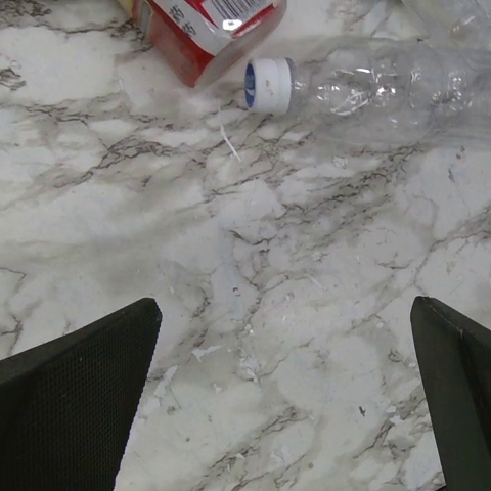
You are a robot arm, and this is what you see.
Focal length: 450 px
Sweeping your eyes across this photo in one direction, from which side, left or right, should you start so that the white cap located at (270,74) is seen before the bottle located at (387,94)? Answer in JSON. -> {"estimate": "left"}
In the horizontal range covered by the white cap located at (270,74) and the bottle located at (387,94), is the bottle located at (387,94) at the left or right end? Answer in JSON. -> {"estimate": "right"}
